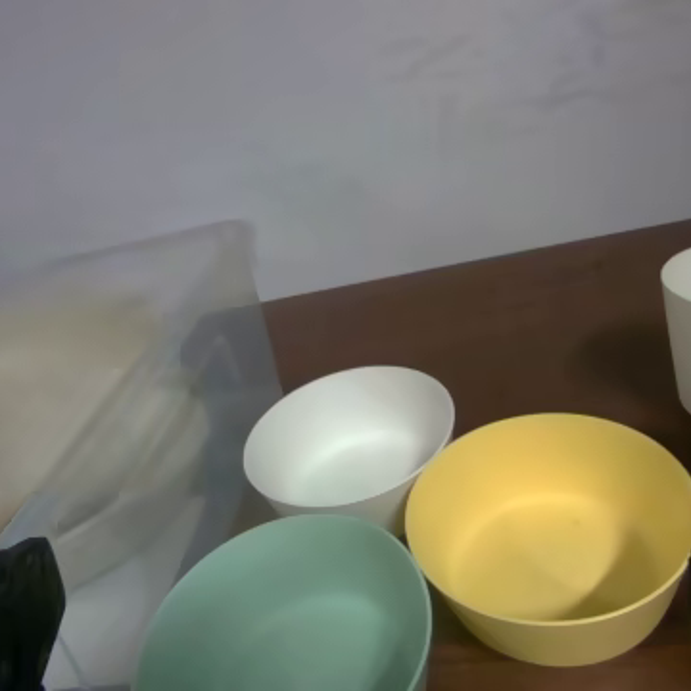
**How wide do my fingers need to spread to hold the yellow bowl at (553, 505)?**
About 11.7 cm.

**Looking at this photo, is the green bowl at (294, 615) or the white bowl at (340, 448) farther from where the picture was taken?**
Probably the white bowl.

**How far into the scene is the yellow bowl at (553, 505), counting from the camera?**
Around 31.7 cm.

